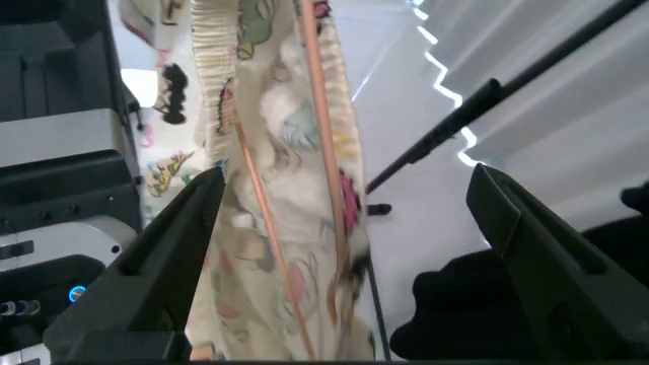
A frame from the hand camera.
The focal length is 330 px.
Depth of the spot at (460,81) from the viewer?
1: 222.3cm 2: 149.4cm
2: 149.4cm
Tell me the distance from the viewpoint to the spot at (536,131).
1: 121.5cm 2: 83.9cm
1: 121.5cm
Could you estimate how far the spot at (451,195) is from the camera?
1: 224.9cm 2: 79.0cm 3: 133.3cm
3: 133.3cm
How far apart, point to point, are the spot at (451,195) and the spot at (41,196)?
1: 201.6cm 2: 314.4cm 3: 129.3cm
3: 129.3cm
I need to know if the spot at (41,196) is closer than 50cm to the camera.
1: No 2: Yes
2: Yes
